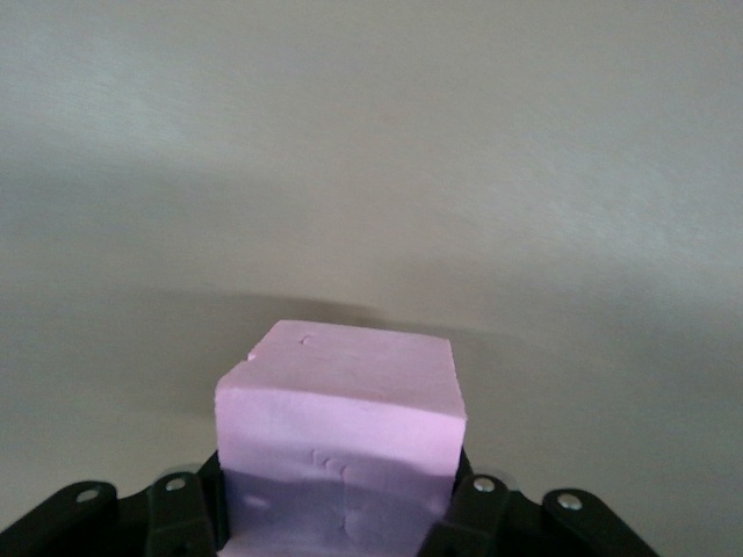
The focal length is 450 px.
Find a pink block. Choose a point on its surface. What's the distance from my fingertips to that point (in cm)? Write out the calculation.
Where the fingertips would meet: pixel (346, 453), depth: about 16.4 cm
Pink block: pixel (341, 418), depth: about 11.2 cm
Ahead = object depth - fingertip depth = 11.2 - 16.4 = -5.2 cm
Right of the fingertips: about 0.2 cm
Down from the fingertips: about -2.9 cm
Straight-line distance = sqrt(ahead^2 + right^2 + down^2) = sqrt((-5.2)^2 + 0.2^2 + (-2.9)^2) = 6.0 cm
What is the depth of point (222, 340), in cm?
22.1
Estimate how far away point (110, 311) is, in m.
0.22
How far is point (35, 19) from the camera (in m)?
0.19
